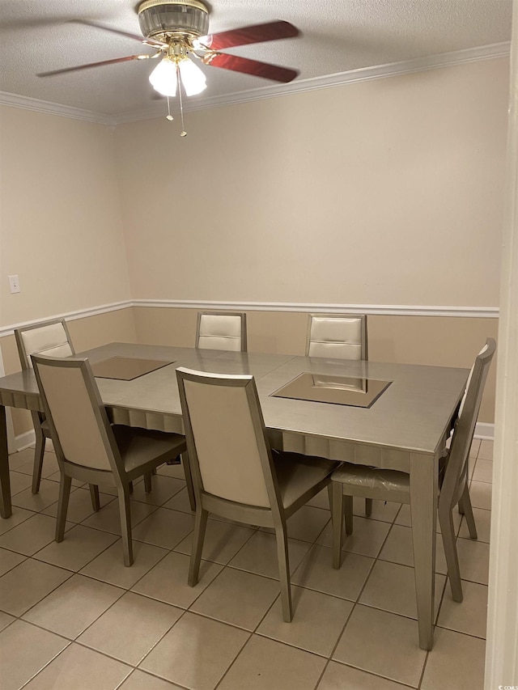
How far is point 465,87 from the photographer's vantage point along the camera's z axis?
9.97ft

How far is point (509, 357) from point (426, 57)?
3166 millimetres

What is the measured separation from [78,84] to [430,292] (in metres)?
2.65

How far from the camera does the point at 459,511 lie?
2.51 meters

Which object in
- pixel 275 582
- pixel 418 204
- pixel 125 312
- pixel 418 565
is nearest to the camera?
pixel 418 565

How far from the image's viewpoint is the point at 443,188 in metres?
3.21

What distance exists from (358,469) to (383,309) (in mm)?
1720

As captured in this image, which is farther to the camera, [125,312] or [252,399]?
[125,312]

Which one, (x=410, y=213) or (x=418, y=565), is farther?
(x=410, y=213)

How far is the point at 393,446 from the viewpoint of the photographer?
168 centimetres

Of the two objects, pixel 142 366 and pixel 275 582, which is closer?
pixel 275 582

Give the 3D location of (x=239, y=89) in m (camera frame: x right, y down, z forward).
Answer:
(-0.13, -1.80, 3.55)

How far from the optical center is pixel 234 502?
1977 millimetres

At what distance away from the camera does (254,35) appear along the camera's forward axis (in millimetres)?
1969

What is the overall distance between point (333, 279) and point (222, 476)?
209cm

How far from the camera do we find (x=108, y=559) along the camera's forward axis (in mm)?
2342

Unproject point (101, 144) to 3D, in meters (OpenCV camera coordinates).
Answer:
(-1.30, -1.65, 4.16)

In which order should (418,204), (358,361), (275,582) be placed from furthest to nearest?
1. (418,204)
2. (358,361)
3. (275,582)

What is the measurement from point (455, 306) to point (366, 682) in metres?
2.35

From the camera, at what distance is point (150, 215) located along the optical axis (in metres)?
4.26

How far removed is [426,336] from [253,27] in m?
2.25

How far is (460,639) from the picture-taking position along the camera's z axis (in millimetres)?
1786

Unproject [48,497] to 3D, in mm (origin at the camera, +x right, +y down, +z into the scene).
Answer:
(-1210, 881, 2912)
